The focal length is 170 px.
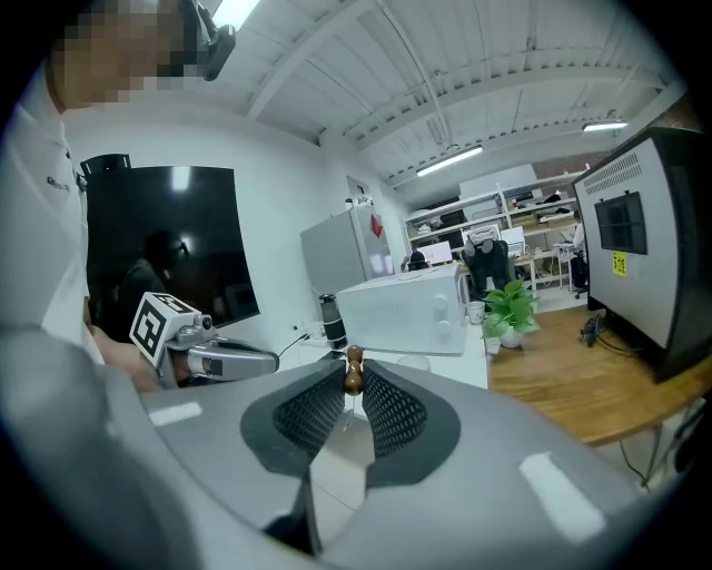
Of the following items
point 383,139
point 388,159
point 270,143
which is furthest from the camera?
point 388,159

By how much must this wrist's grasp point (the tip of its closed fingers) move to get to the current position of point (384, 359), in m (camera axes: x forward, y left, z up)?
(0.459, -0.106, -0.223)

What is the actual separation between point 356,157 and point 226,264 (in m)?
2.264

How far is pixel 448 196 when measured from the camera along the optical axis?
12.472ft

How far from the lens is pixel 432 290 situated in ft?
1.503

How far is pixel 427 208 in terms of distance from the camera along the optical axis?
4.241 meters

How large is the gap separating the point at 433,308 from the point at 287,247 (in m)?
1.152

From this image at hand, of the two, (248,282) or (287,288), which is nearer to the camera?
(248,282)

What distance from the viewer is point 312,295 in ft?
4.531

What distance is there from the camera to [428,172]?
97.18 inches

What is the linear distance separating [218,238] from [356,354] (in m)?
0.763

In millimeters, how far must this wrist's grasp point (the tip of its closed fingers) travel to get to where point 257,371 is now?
138

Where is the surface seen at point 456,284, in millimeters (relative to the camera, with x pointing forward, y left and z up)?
(435, -283, -8)

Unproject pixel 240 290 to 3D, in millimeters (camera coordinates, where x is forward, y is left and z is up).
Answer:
(626, 486, -35)

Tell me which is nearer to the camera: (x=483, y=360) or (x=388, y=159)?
(x=483, y=360)

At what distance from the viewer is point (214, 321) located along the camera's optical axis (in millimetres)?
522

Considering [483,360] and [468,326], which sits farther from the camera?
[468,326]

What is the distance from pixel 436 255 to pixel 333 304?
2.519 m

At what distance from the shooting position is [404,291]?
0.512 meters

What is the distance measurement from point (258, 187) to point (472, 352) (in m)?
1.598

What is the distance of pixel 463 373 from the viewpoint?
0.372m

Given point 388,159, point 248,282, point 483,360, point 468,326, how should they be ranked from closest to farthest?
point 483,360, point 468,326, point 248,282, point 388,159

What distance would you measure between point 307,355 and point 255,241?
0.850 metres

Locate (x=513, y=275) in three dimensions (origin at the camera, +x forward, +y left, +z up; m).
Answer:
(1.406, -1.668, 0.066)

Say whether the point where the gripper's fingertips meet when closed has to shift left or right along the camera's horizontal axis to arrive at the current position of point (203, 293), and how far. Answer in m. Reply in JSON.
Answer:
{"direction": "left", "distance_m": 0.569}

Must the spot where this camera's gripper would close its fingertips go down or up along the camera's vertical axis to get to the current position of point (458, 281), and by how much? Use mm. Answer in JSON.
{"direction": "up", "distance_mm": 55}

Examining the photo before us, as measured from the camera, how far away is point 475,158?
257.7 cm
